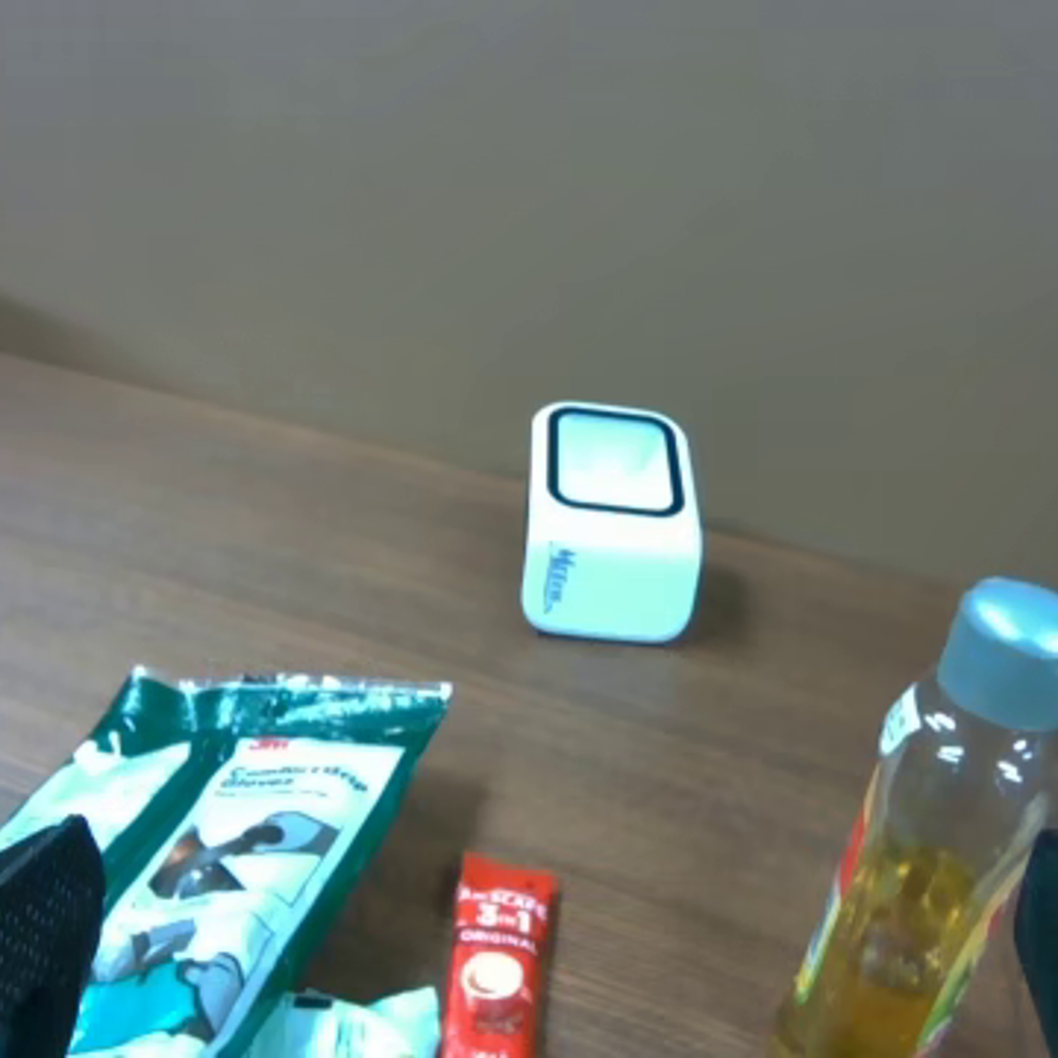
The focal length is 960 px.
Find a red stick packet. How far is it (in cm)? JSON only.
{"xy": [501, 906], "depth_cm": 31.2}
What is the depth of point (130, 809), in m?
0.314
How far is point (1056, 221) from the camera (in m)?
0.521
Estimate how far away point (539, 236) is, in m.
0.610
